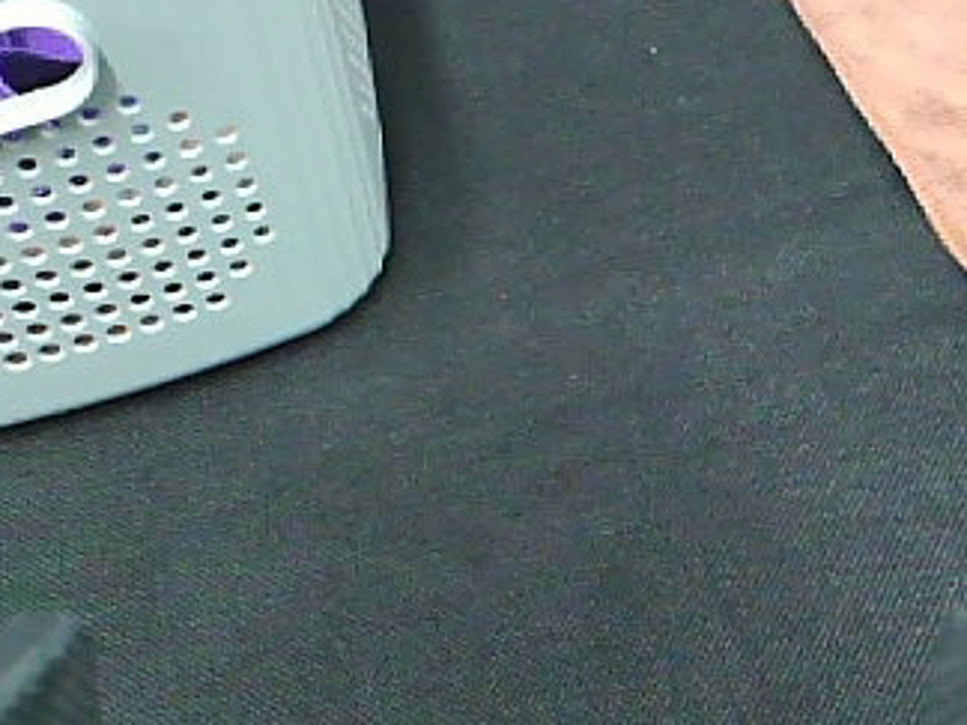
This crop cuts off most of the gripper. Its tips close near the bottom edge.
Q1. The basket near <117, 231>: nearer than 480 mm to the end effector's fingertips? (Y/N)
A1. Y.

